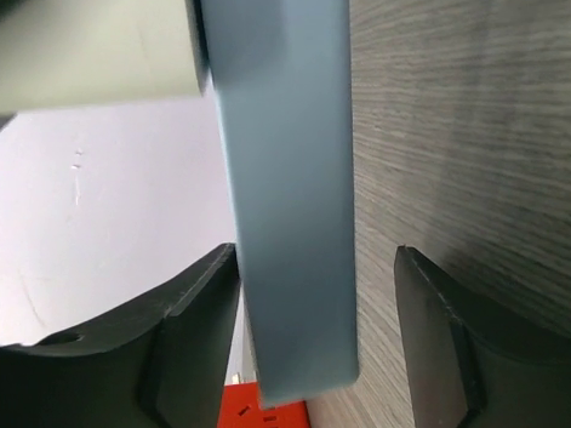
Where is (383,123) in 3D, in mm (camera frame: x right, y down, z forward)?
(38, -35, 179)

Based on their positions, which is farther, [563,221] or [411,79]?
[411,79]

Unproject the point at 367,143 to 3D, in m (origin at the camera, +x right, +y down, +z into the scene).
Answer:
(0.034, -0.029, 0.194)

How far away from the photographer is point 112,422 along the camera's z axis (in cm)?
6.4

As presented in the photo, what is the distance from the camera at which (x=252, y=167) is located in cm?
9.9

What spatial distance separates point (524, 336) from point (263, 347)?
6.4 centimetres

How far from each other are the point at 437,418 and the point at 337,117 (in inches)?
2.59

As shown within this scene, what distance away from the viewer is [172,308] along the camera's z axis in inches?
3.65

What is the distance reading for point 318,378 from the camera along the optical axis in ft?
0.414

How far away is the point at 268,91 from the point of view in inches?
3.59

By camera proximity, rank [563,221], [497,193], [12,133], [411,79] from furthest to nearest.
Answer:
[12,133] > [411,79] > [497,193] > [563,221]

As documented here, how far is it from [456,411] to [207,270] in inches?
2.52

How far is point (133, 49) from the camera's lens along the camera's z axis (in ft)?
0.235

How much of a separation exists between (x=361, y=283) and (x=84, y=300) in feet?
1.406

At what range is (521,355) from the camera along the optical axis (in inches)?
2.37

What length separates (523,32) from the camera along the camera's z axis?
106 millimetres

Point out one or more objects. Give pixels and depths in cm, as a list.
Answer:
- plug (69, 6): 6.8 cm
- strip (287, 152): 9.8 cm

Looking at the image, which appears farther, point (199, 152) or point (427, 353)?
point (199, 152)
